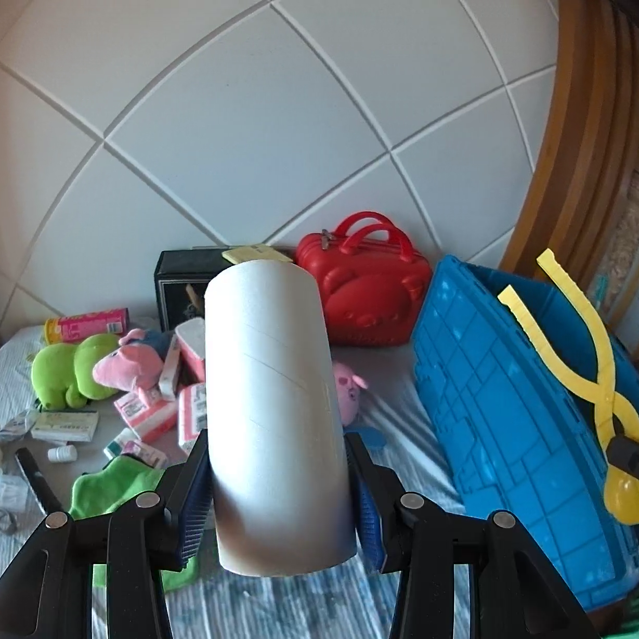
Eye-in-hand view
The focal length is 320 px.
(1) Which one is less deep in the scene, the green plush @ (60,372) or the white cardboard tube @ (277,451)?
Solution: the white cardboard tube
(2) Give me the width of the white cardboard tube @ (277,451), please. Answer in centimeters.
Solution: 4.1 cm
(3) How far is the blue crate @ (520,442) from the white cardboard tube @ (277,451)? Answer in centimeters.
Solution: 38.0 cm
